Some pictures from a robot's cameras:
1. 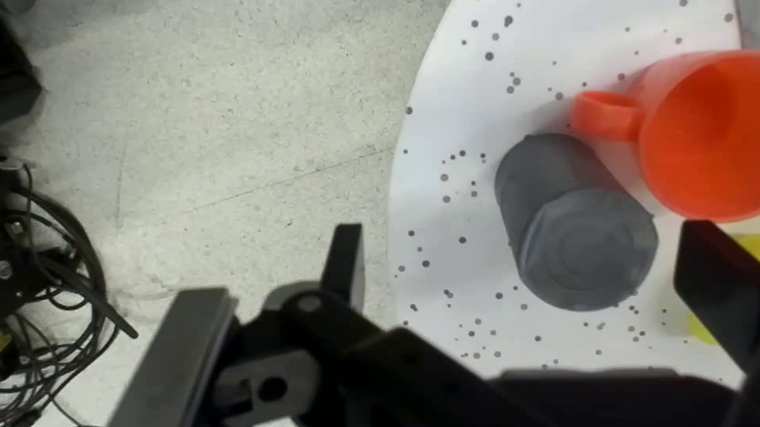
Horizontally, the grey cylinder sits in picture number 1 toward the right.
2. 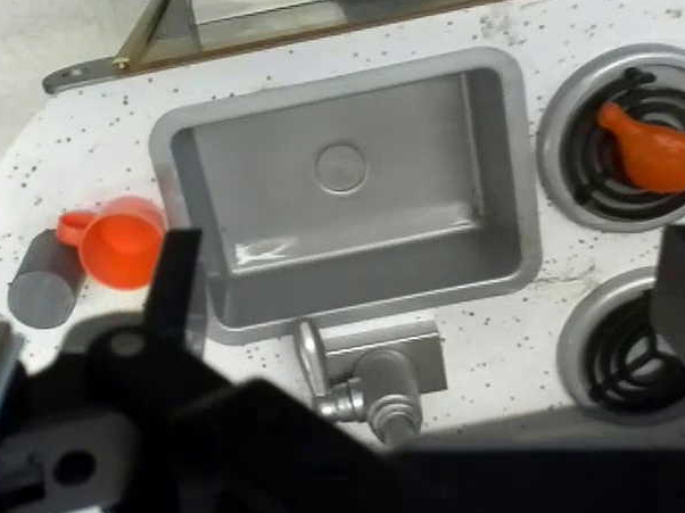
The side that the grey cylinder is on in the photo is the left.
